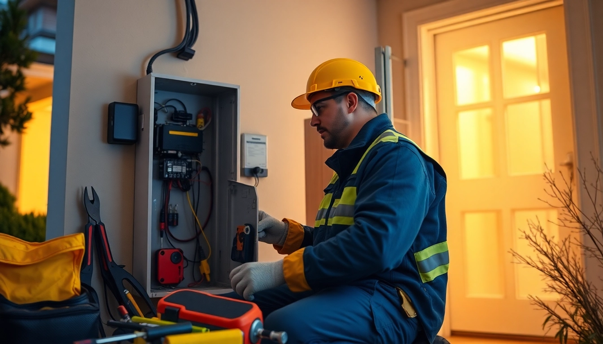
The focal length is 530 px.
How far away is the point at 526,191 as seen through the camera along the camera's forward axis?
137 inches

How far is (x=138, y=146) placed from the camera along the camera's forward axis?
258cm

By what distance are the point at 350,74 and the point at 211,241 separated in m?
1.35

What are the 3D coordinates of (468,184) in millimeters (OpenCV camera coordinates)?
(1173, 90, 3721)

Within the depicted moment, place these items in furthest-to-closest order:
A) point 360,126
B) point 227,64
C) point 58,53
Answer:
point 227,64
point 58,53
point 360,126

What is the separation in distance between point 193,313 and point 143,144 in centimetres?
138

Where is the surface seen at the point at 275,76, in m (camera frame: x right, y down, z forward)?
(-0.16, -0.60, 3.33)

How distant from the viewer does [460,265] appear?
3688mm

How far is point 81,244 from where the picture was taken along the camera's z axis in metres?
1.72

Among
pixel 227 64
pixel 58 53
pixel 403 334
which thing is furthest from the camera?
pixel 227 64

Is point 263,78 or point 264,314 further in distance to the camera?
point 263,78

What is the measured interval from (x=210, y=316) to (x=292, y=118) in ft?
7.30

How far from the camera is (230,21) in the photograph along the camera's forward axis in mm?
3117

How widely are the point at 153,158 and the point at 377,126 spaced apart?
1.30 meters

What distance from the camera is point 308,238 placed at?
2.23 m

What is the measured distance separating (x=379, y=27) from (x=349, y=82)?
7.67 ft

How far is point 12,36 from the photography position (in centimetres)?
311

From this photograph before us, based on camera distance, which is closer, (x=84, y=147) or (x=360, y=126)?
(x=360, y=126)

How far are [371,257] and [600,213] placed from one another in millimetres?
2137

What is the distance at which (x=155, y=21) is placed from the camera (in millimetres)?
2791

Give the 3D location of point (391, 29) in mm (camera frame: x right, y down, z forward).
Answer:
(688, -1089, 4055)

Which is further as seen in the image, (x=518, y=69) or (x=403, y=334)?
(x=518, y=69)

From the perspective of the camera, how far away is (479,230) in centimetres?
367
